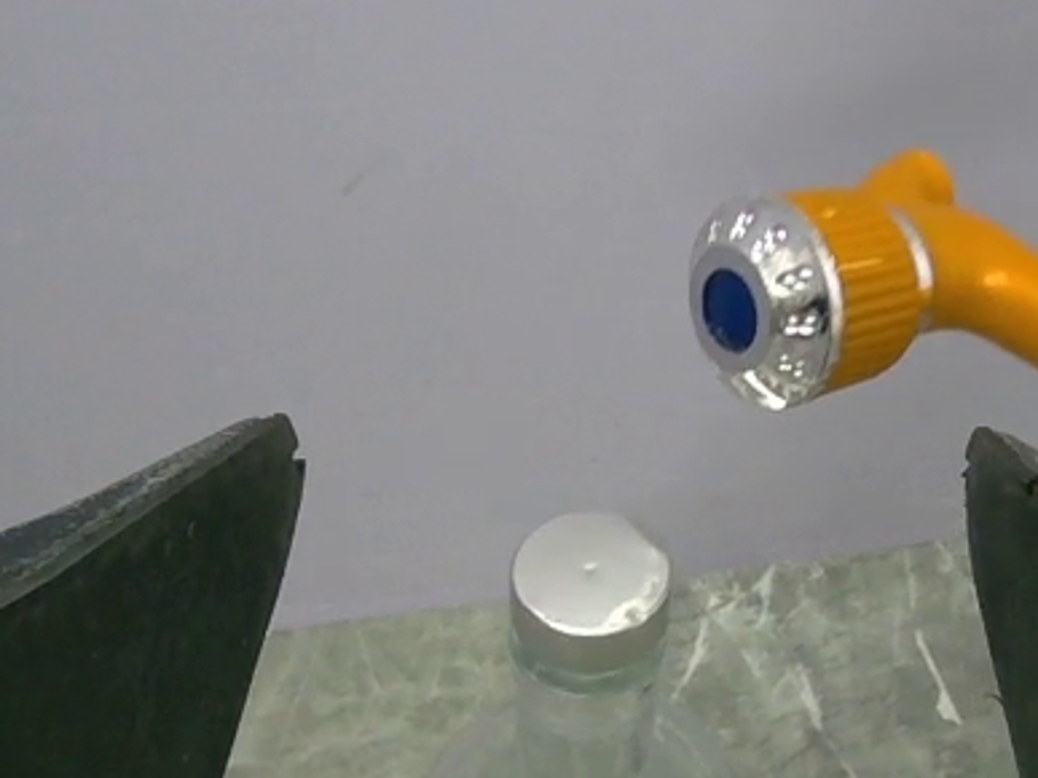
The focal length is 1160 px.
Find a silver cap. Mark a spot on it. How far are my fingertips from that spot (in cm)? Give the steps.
Where the fingertips would meet: pixel (628, 452), depth ~ 14.9 cm
Silver cap: pixel (588, 564), depth ~ 23.5 cm
Forward = object depth - fingertip depth = 23.5 - 14.9 = 8.6 cm
Right of the fingertips ~ -1.2 cm
Down from the fingertips ~ 3.3 cm
Straight-line distance = sqrt(forward**2 + right**2 + down**2) = sqrt(8.6**2 + (-1.2)**2 + 3.3**2) = 9.3 cm
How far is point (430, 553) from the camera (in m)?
0.510
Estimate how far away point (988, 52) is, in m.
0.431
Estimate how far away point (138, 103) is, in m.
0.374
